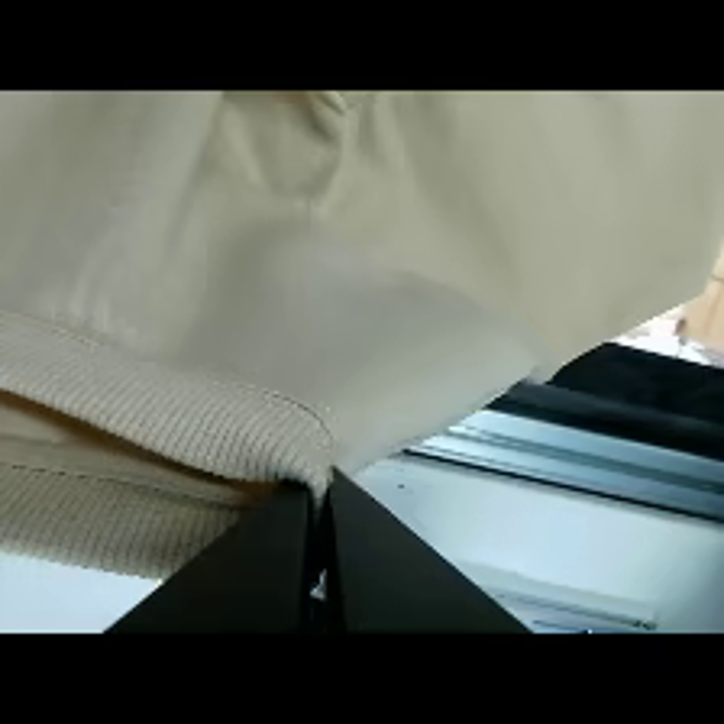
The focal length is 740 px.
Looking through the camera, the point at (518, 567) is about 49.3 cm away.
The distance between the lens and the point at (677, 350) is 45.8 cm.
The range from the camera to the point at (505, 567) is 49.3 cm.
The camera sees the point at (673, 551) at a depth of 49.2 cm.
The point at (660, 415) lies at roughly 47.1 cm from the camera.
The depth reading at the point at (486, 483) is 48.0 cm.
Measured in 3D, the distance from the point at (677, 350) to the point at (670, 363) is 0.9 cm.
